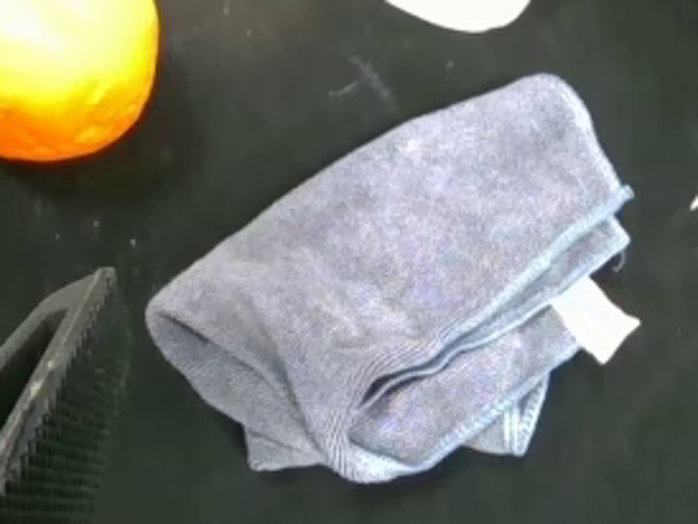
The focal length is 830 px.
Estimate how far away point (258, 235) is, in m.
0.272
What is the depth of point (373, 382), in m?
0.246
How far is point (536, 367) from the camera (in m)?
0.288
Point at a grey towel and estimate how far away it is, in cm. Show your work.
Location: (406, 275)
Opposite edges: (330, 165), (520, 451)
Apparent size = √((520 − 330)² + (451 − 165)²) = 343 px
Actual size ≈ 12.0 cm
Depth = focal length × actual size / apparent size = 830 × 12.0 / 343 = 29.0 cm
